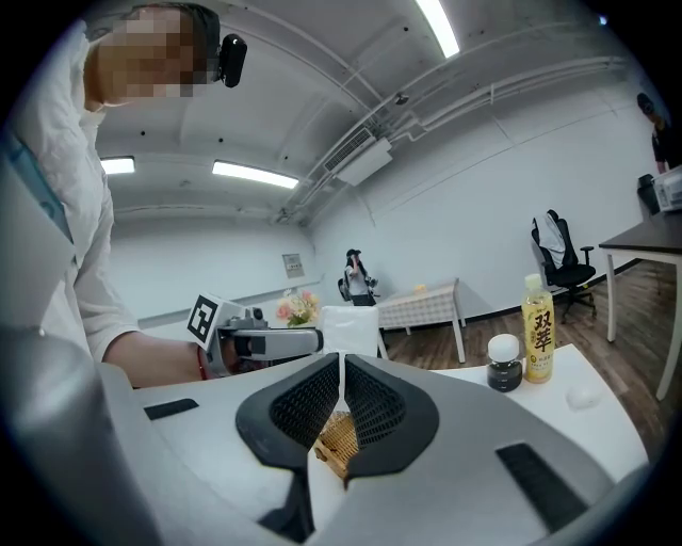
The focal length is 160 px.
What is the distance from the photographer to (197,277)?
2131 mm

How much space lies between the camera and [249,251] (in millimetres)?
2912

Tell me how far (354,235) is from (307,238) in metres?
1.398

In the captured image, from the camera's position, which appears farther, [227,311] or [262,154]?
[262,154]

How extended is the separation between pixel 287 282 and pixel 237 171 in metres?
2.273

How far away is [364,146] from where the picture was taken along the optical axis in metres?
1.940

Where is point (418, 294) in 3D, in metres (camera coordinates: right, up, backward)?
(0.912, -0.257, -1.803)

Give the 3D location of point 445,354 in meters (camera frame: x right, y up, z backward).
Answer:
(1.238, -0.966, -1.599)

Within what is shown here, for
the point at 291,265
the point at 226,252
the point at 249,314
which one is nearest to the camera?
the point at 249,314

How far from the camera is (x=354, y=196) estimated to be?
10.048ft

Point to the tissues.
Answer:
(352, 330)

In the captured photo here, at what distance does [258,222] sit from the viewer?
10.437 feet

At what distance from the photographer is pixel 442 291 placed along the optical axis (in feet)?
4.748

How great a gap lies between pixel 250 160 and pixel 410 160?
2.582 meters

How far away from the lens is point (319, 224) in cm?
382.8

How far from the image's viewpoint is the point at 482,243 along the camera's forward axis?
1.782 m

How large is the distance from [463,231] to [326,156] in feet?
7.265

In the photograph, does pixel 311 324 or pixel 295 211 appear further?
pixel 295 211
